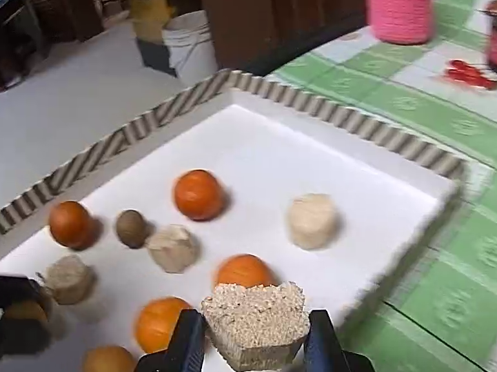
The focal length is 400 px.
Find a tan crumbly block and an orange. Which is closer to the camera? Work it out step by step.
Tan crumbly block: at (257, 327), depth ≈ 10.8 cm
Orange: at (156, 321), depth ≈ 17.5 cm
Depths: 10.8 < 17.5
Closer to the camera: tan crumbly block
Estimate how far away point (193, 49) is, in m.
1.768
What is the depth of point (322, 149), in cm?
28.5
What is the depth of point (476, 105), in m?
0.301
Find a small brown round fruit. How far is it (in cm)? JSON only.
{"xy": [106, 365], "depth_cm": 17.0}
